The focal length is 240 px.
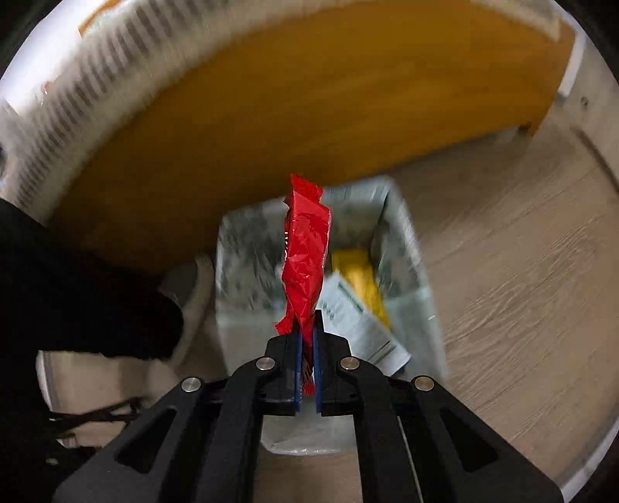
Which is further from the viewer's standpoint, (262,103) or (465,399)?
(465,399)

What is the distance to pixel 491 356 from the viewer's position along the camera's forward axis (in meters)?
0.301

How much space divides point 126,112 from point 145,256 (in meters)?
0.287

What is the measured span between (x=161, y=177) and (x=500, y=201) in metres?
0.592

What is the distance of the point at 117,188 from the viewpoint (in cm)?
20.4

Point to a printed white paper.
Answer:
(355, 324)

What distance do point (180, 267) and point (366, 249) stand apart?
36.4cm

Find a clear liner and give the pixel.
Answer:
(402, 248)

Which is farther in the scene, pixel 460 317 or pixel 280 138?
pixel 460 317

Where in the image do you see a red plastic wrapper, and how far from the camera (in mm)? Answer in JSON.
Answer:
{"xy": [306, 255], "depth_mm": 111}

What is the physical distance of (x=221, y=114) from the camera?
0.624 ft

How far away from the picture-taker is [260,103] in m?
0.196

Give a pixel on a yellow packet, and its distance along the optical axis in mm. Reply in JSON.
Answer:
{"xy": [361, 278], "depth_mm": 342}

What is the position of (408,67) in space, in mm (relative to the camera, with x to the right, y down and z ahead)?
(114, -215, 187)

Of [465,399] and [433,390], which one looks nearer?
[433,390]

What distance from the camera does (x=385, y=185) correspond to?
23.5 centimetres

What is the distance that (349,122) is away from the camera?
258 millimetres

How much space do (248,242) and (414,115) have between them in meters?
0.289

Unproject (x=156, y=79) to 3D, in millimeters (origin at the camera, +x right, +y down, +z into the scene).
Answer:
(-124, -145, 123)

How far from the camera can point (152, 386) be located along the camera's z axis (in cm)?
43.8

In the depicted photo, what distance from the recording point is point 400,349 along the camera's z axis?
26.7cm
